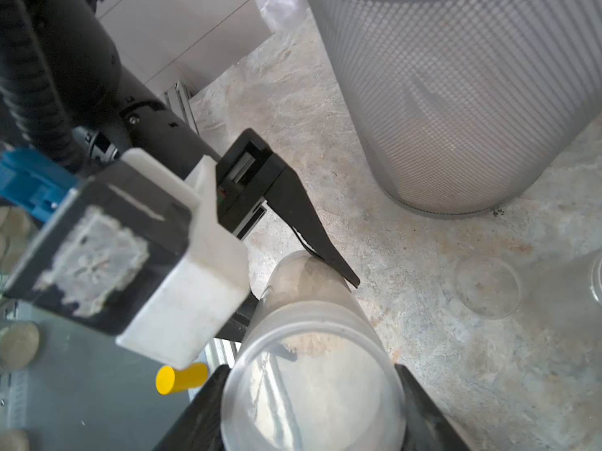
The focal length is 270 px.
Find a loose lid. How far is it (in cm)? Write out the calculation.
Location: (486, 286)
Edge pixels: (474, 313), (501, 259)
Apparent size = √((501 - 474)² + (313 - 259)²) = 60 px
Physical size ≈ 6.5 cm
Distance from the camera = focal length × physical size / apparent size = 270 × 6.5 / 60 = 29.2 cm
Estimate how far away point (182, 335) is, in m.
0.075
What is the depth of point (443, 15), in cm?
11.9
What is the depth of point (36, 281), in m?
0.062
